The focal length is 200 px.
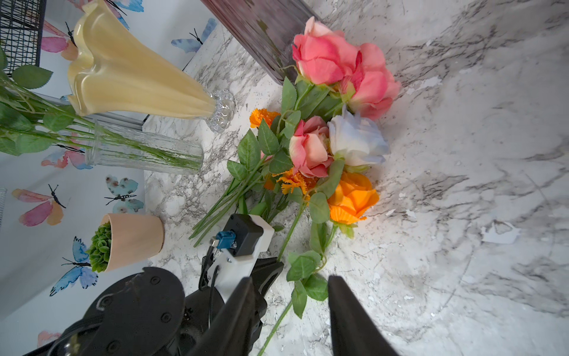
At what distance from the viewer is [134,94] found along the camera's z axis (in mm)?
287

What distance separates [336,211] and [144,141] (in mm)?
393

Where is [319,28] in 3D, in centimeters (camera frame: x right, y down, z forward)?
(3.2, -13.7, 19.7)

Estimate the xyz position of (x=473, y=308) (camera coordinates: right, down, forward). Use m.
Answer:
(0.176, 0.115, 0.186)

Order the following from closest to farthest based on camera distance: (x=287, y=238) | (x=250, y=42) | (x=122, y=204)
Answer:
(x=250, y=42) → (x=287, y=238) → (x=122, y=204)

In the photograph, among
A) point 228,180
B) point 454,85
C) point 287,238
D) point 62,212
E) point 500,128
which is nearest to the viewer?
point 500,128

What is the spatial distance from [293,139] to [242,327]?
0.174 metres

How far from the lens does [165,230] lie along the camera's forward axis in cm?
57.8

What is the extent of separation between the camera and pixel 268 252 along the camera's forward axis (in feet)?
1.113

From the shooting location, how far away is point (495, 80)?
189mm

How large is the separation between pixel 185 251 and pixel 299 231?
0.352 m

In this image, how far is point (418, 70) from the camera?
0.749ft

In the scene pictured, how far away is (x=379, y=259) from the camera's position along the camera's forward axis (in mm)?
237

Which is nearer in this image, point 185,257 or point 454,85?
point 454,85

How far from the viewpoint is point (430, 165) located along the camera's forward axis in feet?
0.705

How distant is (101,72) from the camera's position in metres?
0.245

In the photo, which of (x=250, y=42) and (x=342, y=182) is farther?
(x=250, y=42)

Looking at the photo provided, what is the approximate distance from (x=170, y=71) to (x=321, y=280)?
1.240 ft

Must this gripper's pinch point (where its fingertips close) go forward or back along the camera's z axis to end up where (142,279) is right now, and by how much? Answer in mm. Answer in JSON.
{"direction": "forward", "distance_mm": 45}

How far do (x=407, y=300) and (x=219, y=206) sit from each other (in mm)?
333

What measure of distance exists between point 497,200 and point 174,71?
17.50 inches

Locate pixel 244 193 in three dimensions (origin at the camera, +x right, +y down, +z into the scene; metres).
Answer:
(-0.072, 0.027, 0.341)

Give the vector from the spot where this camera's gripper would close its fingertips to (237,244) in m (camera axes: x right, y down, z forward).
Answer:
(-0.051, 0.015, 0.111)

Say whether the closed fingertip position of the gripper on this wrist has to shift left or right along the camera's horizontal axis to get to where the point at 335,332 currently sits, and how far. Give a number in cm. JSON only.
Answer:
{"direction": "right", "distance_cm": 2.0}

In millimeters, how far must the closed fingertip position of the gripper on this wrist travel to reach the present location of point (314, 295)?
209

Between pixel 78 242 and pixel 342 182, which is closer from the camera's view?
pixel 342 182

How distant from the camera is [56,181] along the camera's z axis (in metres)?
0.589
